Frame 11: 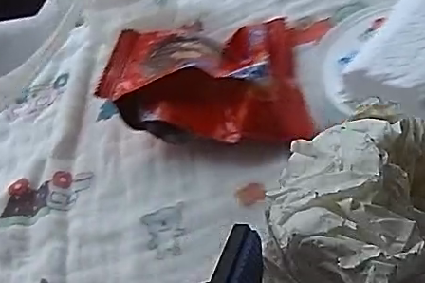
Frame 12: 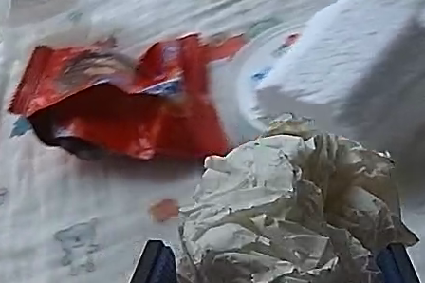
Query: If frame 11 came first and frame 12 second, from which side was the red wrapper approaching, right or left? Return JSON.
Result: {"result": "right"}
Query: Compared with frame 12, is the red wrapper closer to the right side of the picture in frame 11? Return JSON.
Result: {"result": "yes"}
